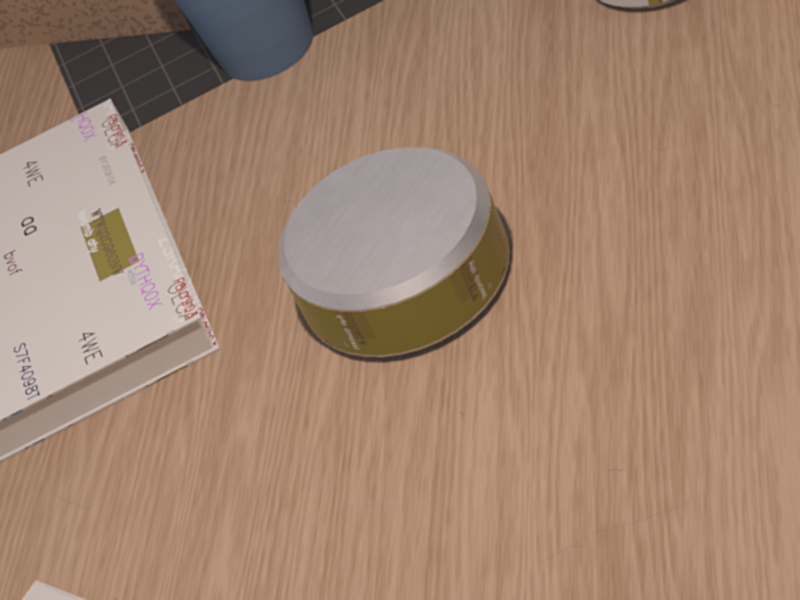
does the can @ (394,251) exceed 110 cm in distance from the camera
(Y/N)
N
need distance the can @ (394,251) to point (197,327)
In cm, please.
9.1 cm
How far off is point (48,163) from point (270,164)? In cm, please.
10.3 cm
